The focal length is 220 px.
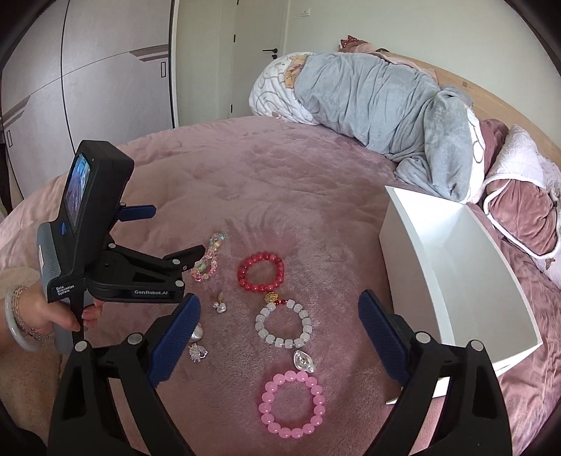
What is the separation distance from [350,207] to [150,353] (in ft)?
1.396

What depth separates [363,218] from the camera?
400 millimetres

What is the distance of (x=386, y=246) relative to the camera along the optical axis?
0.307 metres

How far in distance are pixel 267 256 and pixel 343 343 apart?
0.543ft

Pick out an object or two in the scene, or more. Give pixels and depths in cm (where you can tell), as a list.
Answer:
- wooden headboard (498, 102)
- pink plush bedspread (298, 182): 51.2 cm
- small gold charm (271, 298): 25.7 cm
- clear heart charm (303, 361)
- white box (452, 274): 28.8 cm
- rolled grey blanket (368, 102): 66.2 cm

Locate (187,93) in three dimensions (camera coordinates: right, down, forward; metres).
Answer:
(-1.018, -1.535, 1.842)

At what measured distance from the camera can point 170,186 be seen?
43.6 cm

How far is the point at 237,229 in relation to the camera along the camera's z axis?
0.360 meters

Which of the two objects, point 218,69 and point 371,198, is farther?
point 218,69

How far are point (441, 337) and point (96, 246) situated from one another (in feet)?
0.845

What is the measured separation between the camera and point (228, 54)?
1.784 metres

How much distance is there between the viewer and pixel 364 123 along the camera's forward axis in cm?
71.1

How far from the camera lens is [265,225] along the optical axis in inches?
14.66

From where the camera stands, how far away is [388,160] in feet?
2.312

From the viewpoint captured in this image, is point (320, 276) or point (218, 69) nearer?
point (320, 276)

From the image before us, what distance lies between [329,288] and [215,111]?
104.38 inches

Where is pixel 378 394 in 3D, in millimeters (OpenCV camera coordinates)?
(103, 169, 161)

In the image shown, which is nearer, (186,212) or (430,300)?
(430,300)
